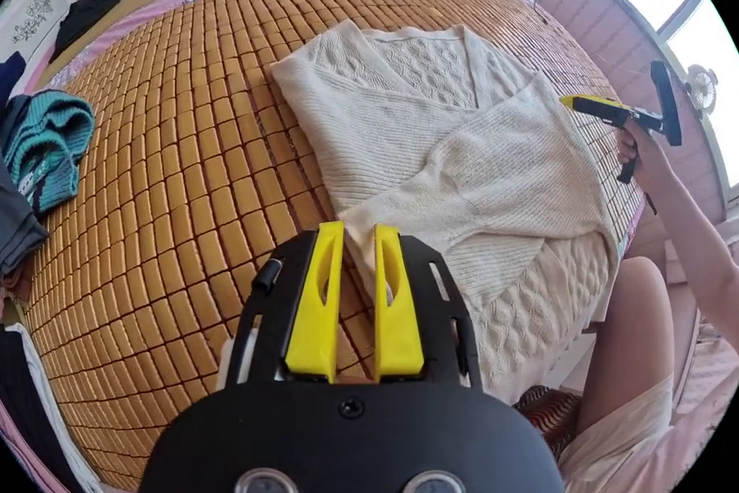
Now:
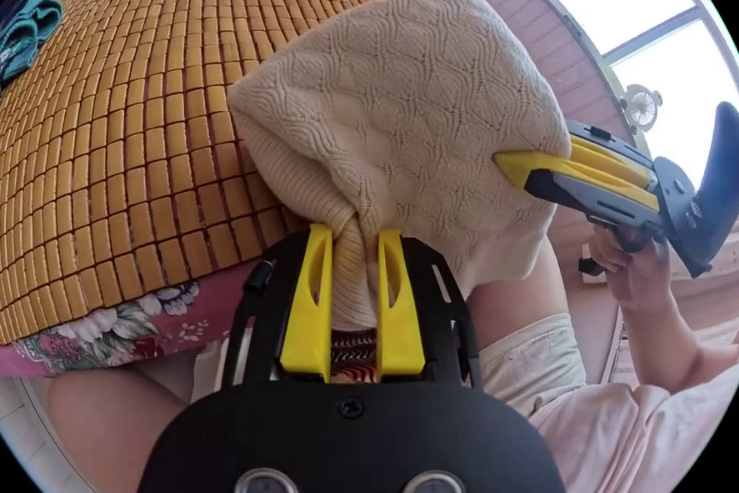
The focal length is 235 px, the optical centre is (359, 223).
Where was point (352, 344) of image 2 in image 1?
hidden
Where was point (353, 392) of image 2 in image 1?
on the gripper
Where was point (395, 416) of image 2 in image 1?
on the gripper
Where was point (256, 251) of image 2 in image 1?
hidden
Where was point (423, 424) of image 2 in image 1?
on the gripper
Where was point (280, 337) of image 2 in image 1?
on the gripper
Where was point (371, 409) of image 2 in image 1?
on the gripper
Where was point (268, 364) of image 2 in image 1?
on the gripper
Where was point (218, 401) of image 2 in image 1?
on the gripper
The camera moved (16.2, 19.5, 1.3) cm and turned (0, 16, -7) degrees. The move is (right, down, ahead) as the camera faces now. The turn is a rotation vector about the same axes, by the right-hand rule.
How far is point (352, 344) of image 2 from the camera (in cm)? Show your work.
Match in image 1: hidden, so can't triangulate
Depth by eye ~ 47.2 cm
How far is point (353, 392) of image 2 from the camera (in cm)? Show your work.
Match in image 1: it moves with the camera, so can't triangulate
Depth by eye ~ 4.9 cm
